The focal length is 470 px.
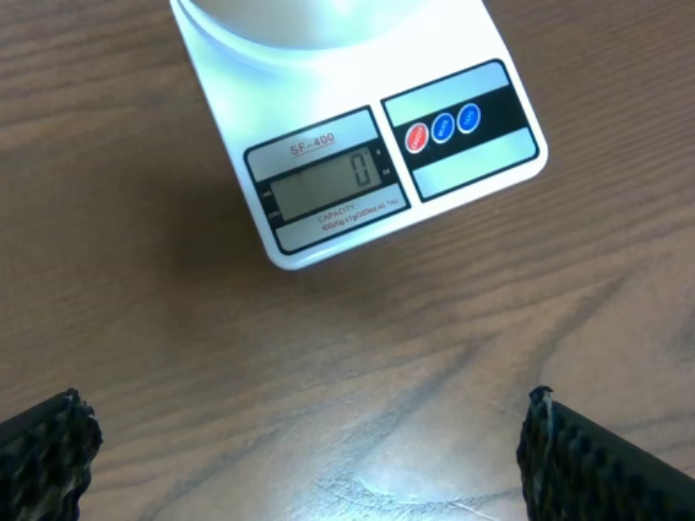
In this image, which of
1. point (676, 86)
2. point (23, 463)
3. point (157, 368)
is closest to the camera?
point (23, 463)

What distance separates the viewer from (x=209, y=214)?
0.237m

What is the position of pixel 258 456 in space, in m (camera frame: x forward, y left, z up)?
(0.219, 0.042, -0.093)

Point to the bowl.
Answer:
[309,19]

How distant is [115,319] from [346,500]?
141mm

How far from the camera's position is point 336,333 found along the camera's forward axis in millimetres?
233

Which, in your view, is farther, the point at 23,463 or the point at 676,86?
the point at 676,86

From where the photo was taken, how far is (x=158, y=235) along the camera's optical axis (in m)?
0.233

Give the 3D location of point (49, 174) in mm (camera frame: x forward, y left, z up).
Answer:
(234, 156, 45)

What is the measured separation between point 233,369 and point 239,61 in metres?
0.151

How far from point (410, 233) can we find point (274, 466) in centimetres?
13.2

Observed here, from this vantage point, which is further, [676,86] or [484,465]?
[676,86]

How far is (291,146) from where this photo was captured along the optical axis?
8.93 inches

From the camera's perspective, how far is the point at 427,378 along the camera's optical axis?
0.233 metres

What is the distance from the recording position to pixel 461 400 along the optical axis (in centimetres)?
23.3

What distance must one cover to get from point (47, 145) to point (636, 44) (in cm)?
33.1

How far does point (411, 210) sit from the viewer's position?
233 millimetres

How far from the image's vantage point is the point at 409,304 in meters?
0.239
